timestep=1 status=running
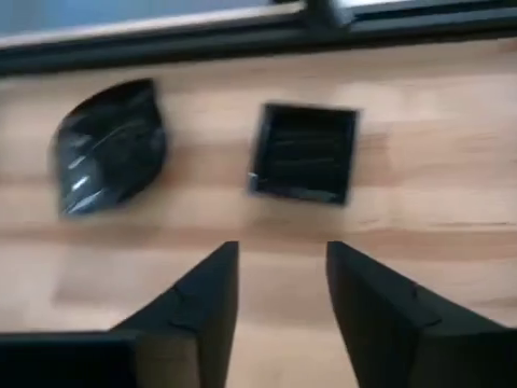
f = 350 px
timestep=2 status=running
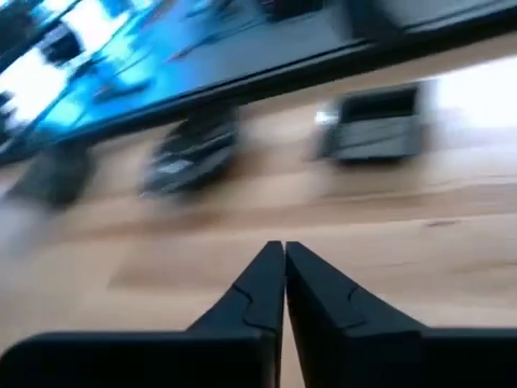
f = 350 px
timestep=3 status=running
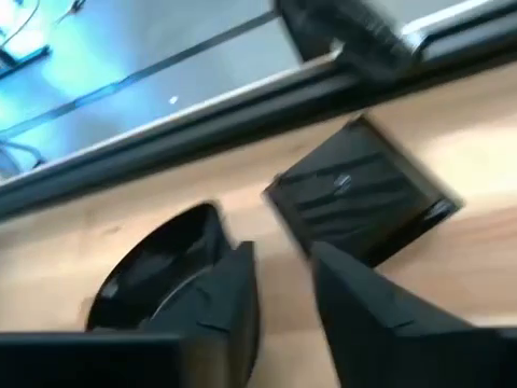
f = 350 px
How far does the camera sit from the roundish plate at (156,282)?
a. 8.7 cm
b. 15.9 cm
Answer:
b.
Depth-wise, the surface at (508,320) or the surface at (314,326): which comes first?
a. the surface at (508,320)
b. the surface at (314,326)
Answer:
a.
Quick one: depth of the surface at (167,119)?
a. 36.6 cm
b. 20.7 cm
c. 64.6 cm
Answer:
b.
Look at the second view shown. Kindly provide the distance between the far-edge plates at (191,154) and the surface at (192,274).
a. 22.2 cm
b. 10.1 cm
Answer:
b.
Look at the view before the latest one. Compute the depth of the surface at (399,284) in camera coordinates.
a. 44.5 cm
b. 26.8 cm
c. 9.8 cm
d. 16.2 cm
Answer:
d.
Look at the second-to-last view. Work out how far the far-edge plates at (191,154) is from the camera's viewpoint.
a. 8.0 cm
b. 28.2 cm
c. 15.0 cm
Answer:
b.
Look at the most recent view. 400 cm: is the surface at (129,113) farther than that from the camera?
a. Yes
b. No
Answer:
b.
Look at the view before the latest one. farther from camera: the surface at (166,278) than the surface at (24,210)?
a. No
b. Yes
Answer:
a.
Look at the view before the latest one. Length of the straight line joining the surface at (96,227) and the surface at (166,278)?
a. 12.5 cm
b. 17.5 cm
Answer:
a.
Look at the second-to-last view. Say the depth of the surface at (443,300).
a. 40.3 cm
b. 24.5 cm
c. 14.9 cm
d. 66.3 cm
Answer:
c.
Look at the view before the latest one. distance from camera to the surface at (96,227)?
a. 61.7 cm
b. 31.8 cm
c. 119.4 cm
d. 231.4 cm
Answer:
b.
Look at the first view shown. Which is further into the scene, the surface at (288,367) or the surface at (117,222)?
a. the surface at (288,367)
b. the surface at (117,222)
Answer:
b.
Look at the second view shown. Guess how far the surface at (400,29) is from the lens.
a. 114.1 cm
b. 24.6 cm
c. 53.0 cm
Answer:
b.
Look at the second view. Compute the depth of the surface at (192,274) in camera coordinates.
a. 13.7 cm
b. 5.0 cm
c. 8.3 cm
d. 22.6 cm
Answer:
d.
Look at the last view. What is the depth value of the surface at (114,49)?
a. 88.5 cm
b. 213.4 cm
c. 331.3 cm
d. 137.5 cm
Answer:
b.
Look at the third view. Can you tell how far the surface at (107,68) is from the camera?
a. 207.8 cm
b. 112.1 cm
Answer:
a.
